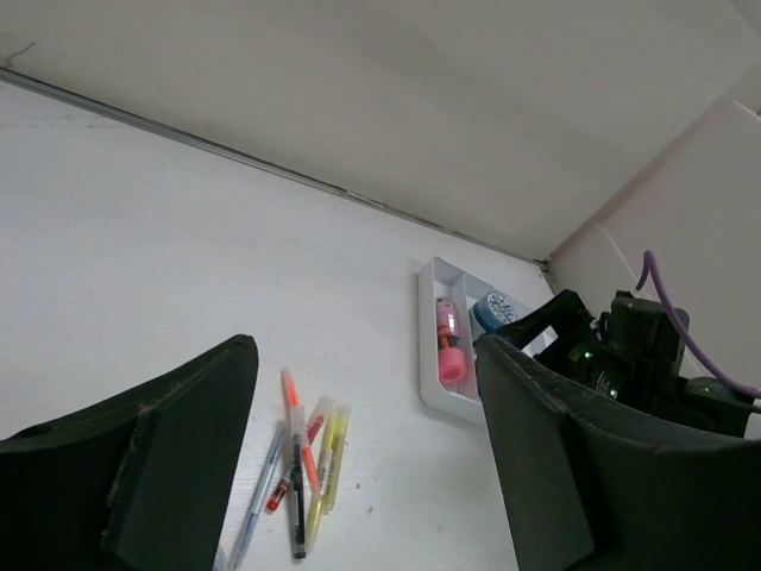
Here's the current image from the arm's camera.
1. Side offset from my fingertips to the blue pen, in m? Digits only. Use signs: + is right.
-0.101
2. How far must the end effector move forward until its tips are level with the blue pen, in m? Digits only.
0.089
